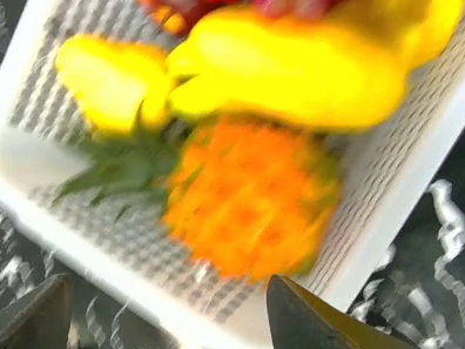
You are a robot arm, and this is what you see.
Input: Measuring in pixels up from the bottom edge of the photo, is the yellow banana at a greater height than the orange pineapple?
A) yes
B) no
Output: A
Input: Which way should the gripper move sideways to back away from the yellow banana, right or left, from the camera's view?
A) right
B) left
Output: B
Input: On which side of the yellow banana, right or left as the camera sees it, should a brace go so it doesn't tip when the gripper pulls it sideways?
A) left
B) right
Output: A
